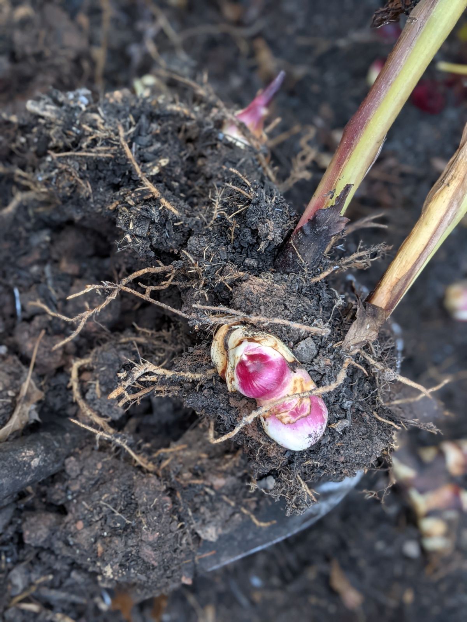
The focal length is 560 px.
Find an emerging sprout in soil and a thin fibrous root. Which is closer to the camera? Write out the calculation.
Emerging sprout in soil: pixel (271, 384), depth ≈ 20.9 cm
Thin fibrous root: pixel (111, 298), depth ≈ 23.7 cm
Comparison: 20.9 < 23.7
Answer: emerging sprout in soil
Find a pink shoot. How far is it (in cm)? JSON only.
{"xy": [255, 112], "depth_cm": 27.6}
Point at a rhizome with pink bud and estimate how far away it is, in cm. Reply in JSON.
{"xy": [220, 290], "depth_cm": 23.7}
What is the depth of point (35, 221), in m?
0.295
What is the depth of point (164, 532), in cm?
25.2
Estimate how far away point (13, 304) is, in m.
0.291
